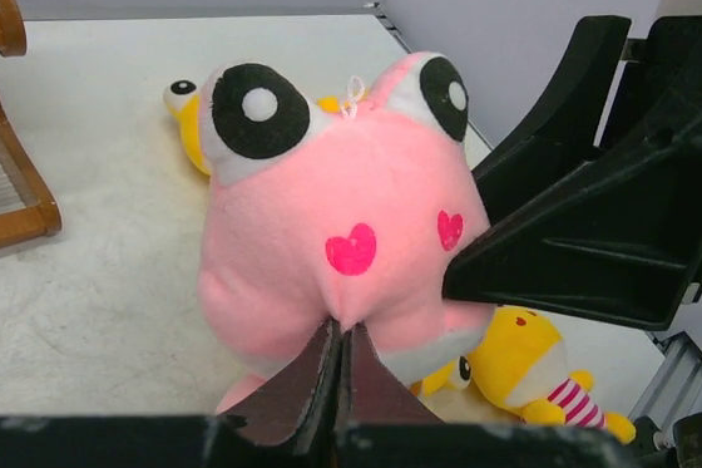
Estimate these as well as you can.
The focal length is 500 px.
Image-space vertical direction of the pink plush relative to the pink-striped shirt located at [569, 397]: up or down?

Up

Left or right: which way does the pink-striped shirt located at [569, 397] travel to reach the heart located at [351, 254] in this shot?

Left

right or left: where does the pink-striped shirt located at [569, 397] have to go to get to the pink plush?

Left

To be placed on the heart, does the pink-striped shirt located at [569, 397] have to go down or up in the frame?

Up

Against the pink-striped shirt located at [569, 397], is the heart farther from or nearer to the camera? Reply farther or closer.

Closer

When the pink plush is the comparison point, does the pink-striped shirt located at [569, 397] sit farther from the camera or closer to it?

Farther

